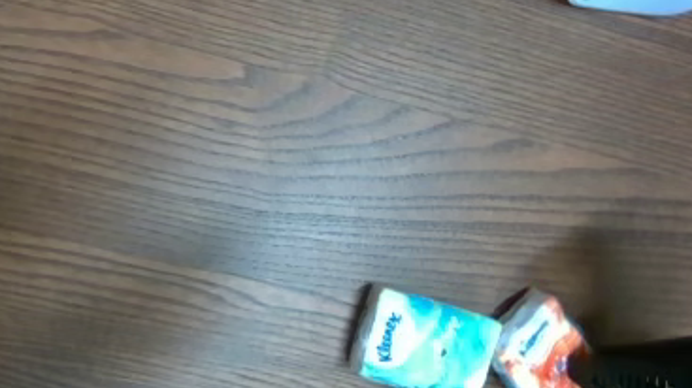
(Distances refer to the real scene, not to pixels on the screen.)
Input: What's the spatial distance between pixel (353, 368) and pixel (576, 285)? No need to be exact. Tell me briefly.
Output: The distance from pixel (353, 368) to pixel (576, 285) is 6 in.
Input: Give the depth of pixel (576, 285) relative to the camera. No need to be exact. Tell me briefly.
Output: Pixel (576, 285) appears at a camera distance of 16 in.
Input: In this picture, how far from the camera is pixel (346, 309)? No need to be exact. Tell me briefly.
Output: Pixel (346, 309) appears at a camera distance of 14 in.
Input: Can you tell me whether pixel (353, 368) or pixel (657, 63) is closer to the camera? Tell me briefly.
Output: Depth-wise, of pixel (353, 368) and pixel (657, 63), the nearer is pixel (353, 368).
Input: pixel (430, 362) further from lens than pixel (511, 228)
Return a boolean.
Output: false
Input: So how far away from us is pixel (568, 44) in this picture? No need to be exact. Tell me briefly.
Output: Pixel (568, 44) is at a depth of 17 in.
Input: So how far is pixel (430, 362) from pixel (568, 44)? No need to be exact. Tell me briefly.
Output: From pixel (430, 362) to pixel (568, 44) it is 9 in.
